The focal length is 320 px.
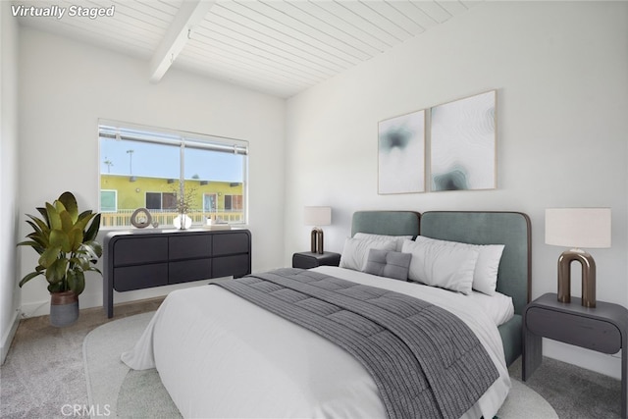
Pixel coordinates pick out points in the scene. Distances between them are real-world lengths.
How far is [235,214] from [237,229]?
0.65 m

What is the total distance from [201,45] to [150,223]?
2.20 metres

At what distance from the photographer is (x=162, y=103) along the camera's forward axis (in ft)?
13.5

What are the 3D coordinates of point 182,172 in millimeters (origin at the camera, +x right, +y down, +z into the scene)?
(-1821, -514, 4418)

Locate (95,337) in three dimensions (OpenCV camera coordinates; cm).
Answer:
(-195, 114, 286)

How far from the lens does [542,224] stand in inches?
99.1

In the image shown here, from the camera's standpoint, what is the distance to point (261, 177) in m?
5.07

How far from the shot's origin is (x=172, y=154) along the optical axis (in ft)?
14.2

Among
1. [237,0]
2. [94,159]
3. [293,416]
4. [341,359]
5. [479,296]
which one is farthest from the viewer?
[94,159]

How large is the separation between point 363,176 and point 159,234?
2.50 meters

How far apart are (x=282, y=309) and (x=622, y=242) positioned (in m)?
2.33

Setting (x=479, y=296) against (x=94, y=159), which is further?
(x=94, y=159)

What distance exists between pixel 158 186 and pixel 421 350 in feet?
12.7

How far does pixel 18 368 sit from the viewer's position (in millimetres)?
2311

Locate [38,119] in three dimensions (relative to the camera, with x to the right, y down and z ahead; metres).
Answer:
(-2.88, -0.94, 3.35)

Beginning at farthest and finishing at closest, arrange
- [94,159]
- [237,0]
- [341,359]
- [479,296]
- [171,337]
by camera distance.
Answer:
[94,159], [237,0], [479,296], [171,337], [341,359]

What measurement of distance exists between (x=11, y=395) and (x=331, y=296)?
207 cm

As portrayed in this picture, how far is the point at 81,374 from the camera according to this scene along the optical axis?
7.35ft

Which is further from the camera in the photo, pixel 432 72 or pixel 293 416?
pixel 432 72

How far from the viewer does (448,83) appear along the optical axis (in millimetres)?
3105

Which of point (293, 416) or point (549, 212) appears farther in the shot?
point (549, 212)

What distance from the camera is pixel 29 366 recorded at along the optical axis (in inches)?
92.0

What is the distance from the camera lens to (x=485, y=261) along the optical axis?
2.49m
